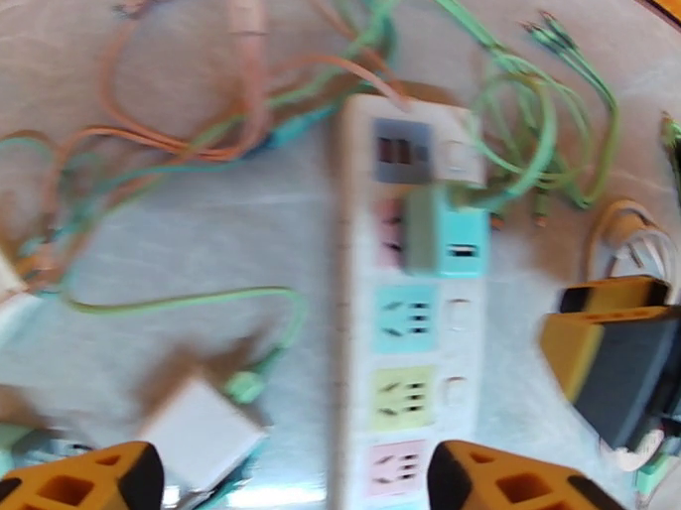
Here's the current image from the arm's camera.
Looking at the gripper, is the white plastic power strip at (411,337) off to its left or its right?
Answer: Right
Tool tip moves 200 millimeters along its heading. Still short of the white plastic power strip at (411,337) afterwards?
Answer: No
